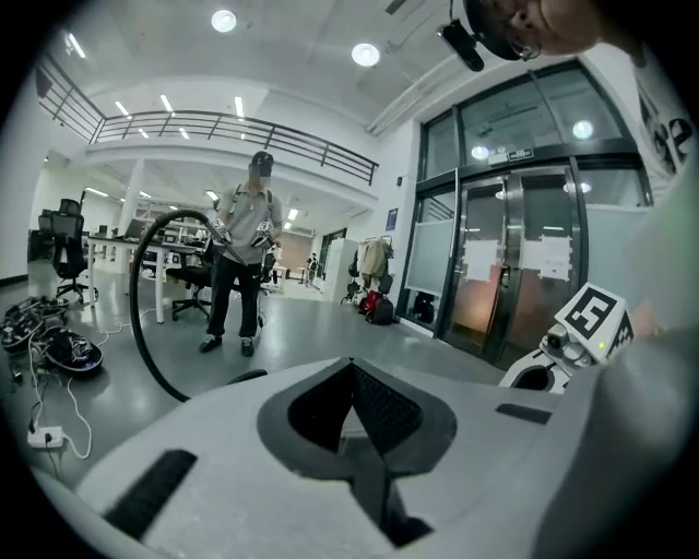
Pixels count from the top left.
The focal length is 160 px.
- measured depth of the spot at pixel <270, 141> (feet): 9
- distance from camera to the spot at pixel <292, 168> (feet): 10
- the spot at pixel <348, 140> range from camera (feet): 12
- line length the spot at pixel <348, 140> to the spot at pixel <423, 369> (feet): 17
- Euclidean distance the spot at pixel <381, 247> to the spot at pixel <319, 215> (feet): 12
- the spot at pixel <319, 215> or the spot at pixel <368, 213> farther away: spot at pixel <319, 215>
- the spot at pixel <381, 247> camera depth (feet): 10
